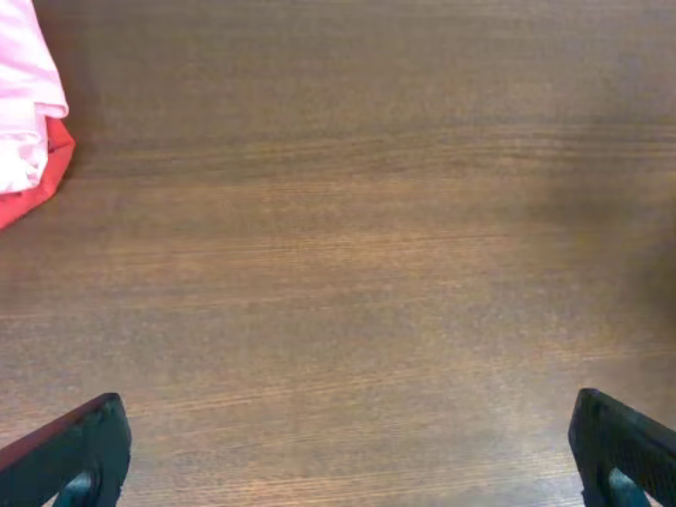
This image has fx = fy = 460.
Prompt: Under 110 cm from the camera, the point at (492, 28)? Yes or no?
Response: yes

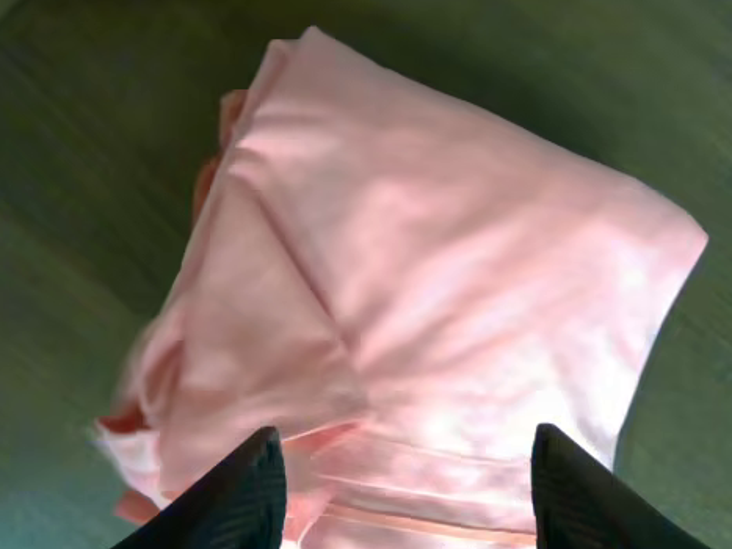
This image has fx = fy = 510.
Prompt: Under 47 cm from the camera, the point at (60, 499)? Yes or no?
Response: yes

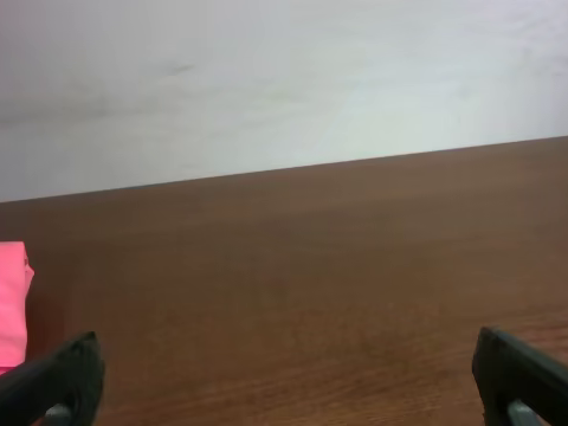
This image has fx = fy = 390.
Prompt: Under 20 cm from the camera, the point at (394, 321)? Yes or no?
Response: no

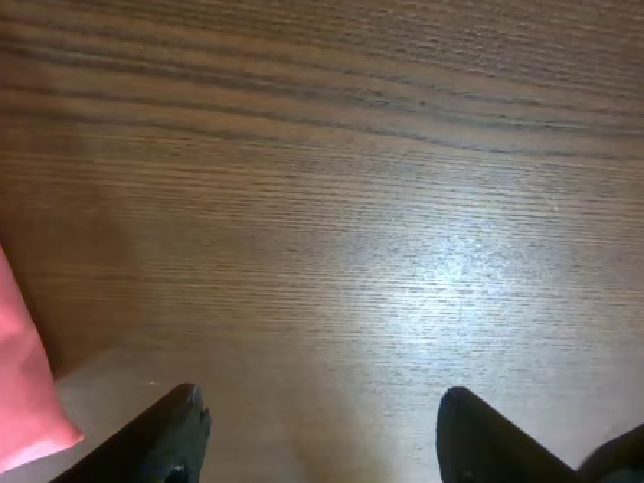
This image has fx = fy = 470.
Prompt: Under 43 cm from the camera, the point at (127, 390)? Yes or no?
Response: yes

